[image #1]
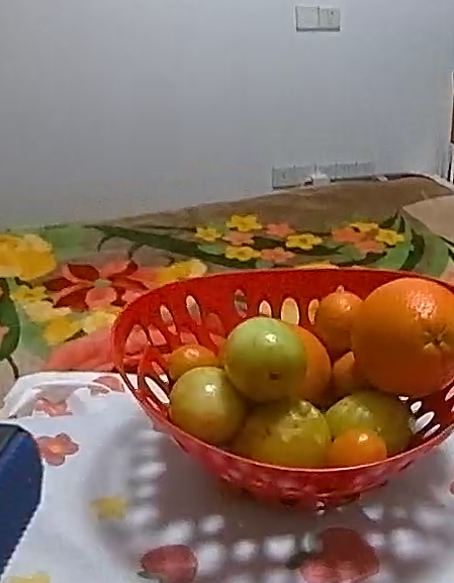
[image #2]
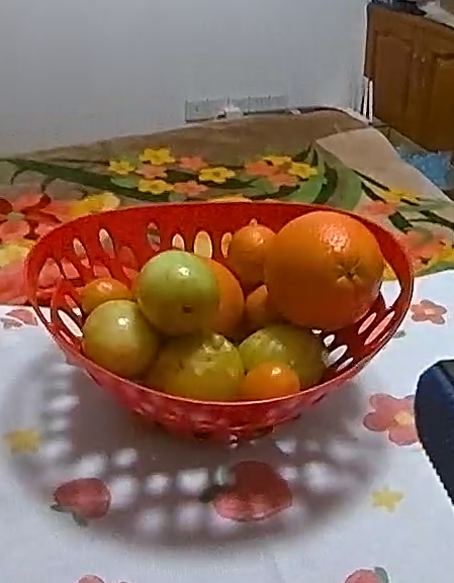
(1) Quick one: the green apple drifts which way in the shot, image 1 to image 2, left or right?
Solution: Left
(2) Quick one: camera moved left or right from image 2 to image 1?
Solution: Left
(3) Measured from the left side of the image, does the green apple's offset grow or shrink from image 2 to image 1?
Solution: Grow
